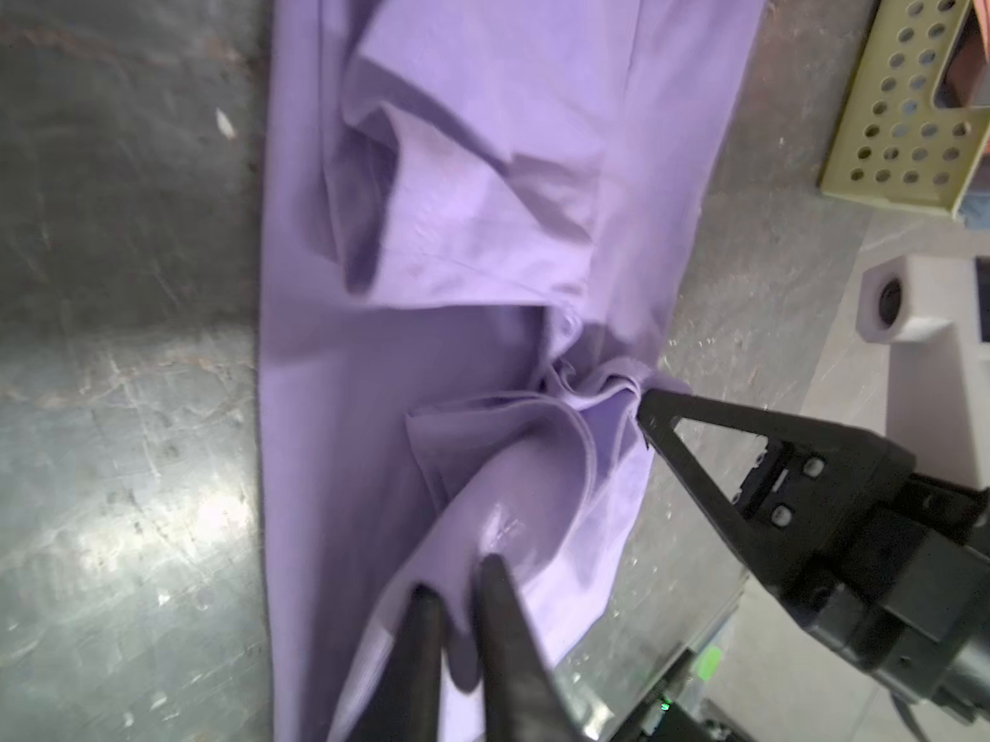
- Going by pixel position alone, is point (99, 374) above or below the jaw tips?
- above
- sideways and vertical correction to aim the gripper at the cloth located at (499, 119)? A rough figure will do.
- right: 1 centimeter, then up: 9 centimeters
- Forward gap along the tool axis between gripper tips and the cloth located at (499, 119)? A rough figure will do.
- 7 centimeters
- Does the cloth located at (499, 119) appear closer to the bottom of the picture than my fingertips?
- no
